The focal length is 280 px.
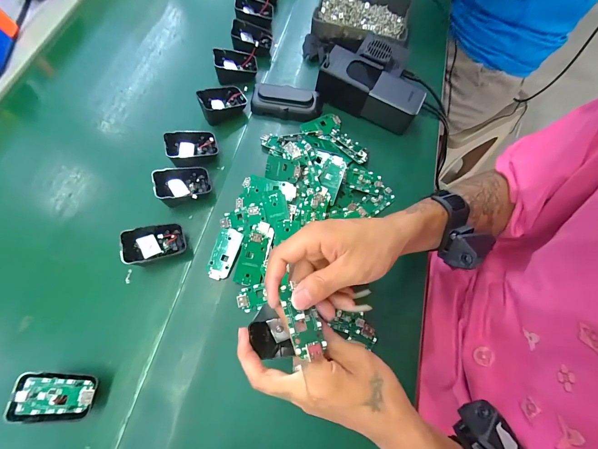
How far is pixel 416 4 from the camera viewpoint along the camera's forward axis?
540 mm

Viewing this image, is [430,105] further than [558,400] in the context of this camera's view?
Yes

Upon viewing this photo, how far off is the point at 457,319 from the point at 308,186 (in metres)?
0.28

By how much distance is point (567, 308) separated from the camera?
0.754 feet

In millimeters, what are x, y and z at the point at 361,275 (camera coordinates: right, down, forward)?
(52, 43, 233)

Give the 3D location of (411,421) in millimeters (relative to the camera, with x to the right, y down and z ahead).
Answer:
(89, 156, 220)

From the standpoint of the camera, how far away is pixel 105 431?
29.7 cm

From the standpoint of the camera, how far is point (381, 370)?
0.23 m

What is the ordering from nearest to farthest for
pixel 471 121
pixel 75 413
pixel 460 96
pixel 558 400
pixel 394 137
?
pixel 558 400
pixel 75 413
pixel 394 137
pixel 460 96
pixel 471 121

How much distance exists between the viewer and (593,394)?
0.670 ft

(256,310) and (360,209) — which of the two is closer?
(256,310)

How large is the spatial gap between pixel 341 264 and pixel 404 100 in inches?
11.75

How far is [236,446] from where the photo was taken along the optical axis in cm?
29.3

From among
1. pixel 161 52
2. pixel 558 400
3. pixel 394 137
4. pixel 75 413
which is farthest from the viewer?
pixel 161 52

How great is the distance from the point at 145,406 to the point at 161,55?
538 mm

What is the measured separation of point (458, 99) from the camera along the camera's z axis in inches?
25.44

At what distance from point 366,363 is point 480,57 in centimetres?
71.1

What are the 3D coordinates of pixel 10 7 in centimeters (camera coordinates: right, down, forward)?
(-54.4, -40.9, 52.4)

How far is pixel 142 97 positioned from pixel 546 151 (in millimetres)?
561

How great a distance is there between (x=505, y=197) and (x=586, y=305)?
0.15 m

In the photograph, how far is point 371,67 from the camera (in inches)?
16.32

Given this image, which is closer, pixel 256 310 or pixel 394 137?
pixel 256 310

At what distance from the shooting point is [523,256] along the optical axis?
1.162 feet
